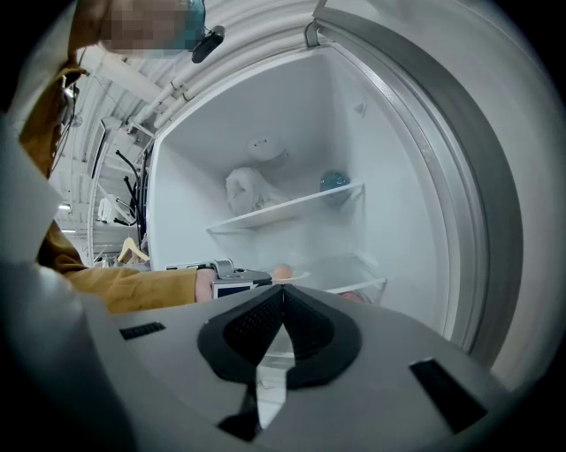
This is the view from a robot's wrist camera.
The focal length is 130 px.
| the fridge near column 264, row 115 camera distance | 26 cm |
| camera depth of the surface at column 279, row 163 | 47 cm |
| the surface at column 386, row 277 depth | 22 cm |
